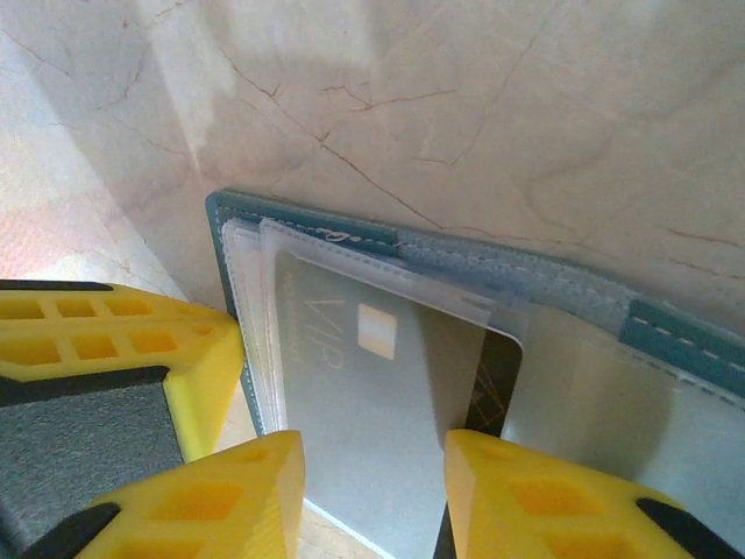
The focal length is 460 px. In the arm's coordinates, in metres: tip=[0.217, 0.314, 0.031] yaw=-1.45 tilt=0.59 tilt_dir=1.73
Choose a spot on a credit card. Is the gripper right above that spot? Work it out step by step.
Credit card: pixel (349, 397)
Going straight down, the gripper lands at: (405, 416)
Offset right in the image ~ -0.016 m
Offset up in the image ~ -0.002 m
Image right, in the arm's axes = (cos(yaw), sin(yaw)) = (cos(-1.45), sin(-1.45)) = (0.121, -0.993)
Image up, in the arm's axes = (-sin(yaw), cos(yaw)) = (0.993, 0.121)
Move = offset right * image right + offset up * image up = -0.016 * (0.121, -0.993) + (-0.002) * (0.993, 0.121) = (-0.004, 0.016) m
New position = tip + move = (0.217, 0.314) + (-0.004, 0.016) = (0.213, 0.330) m
Length of the move = sqrt((-0.004)**2 + 0.016**2) = 0.016 m
Lined up (within 0.02 m)? 0.016 < 0.02, so yes
